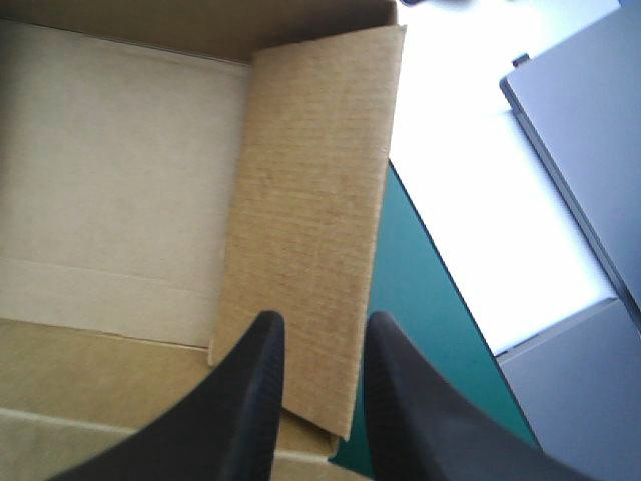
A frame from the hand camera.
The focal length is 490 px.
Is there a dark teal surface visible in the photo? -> Yes, a dark teal surface is visible.
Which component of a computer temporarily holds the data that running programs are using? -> Random-access memory (RAM).
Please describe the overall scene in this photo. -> The photo looks down on an open brown cardboard box with its flaps folded outward, resting near a dark teal surface. A white area and grey panels are visible on the right. Two dark gripper fingers reach into the view from the bottom edge.
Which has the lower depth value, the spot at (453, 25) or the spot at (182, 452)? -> spot at (182, 452)
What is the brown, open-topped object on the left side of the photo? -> It appears to be an open cardboard box.
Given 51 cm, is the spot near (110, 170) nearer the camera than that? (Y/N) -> Y
